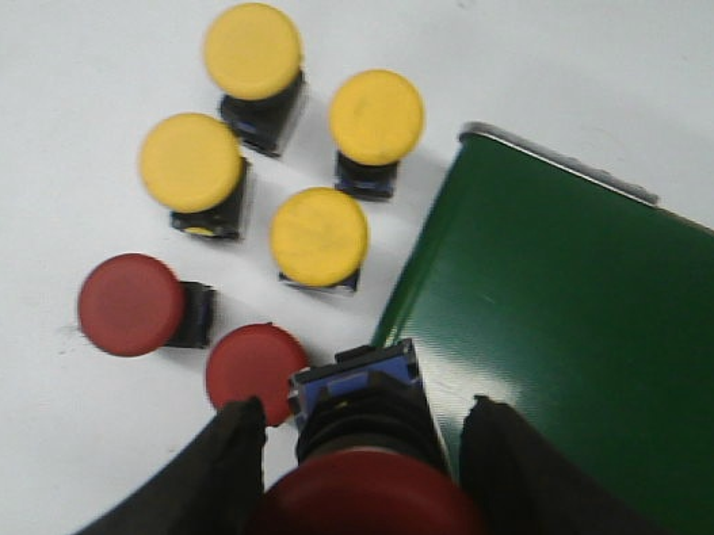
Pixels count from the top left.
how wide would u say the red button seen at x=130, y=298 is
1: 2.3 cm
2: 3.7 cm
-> 2: 3.7 cm
